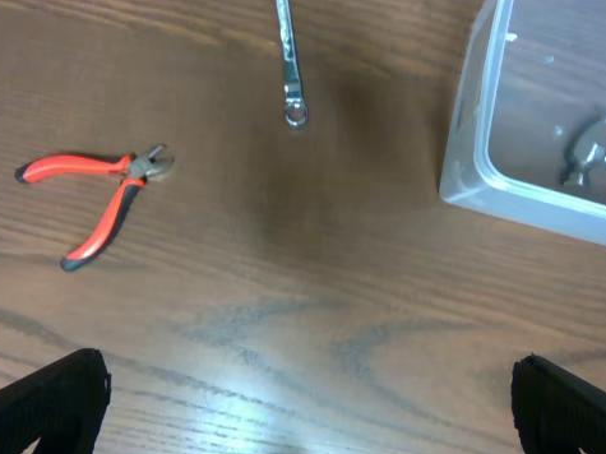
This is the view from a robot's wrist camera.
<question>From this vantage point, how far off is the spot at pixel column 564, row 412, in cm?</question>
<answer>Approx. 7.5 centimetres</answer>
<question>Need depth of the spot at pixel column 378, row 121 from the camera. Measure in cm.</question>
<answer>Approx. 32.3 centimetres</answer>
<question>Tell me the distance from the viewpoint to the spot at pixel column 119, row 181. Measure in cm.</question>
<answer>Approx. 31.1 centimetres</answer>
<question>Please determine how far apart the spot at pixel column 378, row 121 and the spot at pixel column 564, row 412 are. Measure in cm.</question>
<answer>Approx. 27.4 centimetres</answer>
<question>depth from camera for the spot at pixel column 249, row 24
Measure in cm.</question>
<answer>Approx. 33.2 centimetres</answer>
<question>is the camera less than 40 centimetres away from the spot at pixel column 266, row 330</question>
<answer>Yes</answer>
